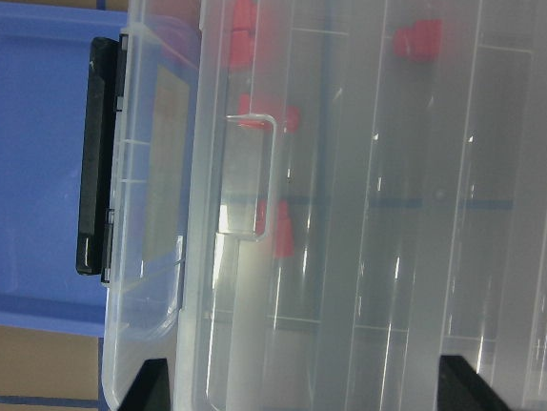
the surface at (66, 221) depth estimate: 0.46 meters
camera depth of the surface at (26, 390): 0.48 meters
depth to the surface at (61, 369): 0.47 meters
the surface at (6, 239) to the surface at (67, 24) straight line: 0.23 meters
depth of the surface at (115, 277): 0.28 meters
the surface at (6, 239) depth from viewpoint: 0.46 meters
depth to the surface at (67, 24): 0.42 meters
